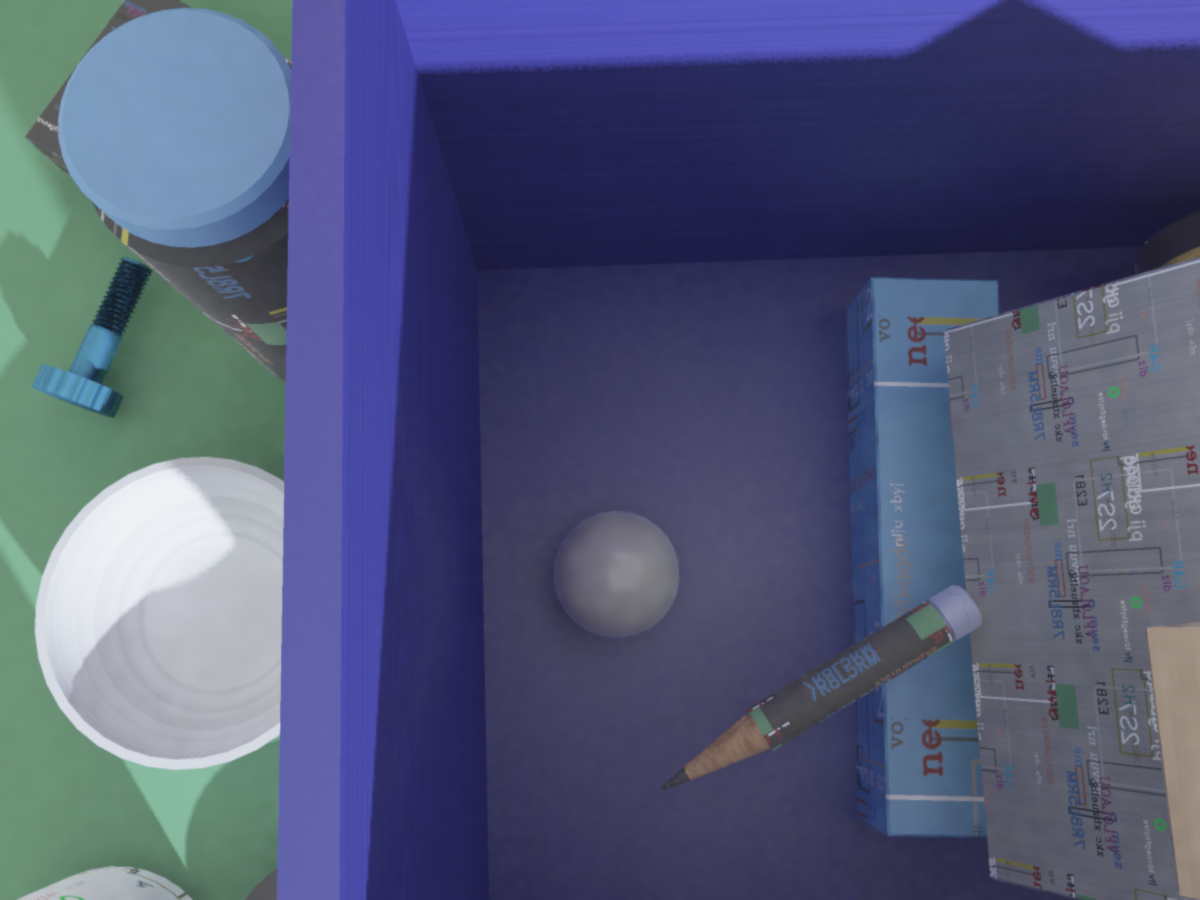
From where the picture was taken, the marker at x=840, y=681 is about 29.9 centimetres away.
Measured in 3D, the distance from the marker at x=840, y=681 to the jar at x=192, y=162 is 21.8 centimetres.
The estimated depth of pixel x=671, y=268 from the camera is 40.2 centimetres.
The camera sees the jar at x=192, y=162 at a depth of 24.7 centimetres.
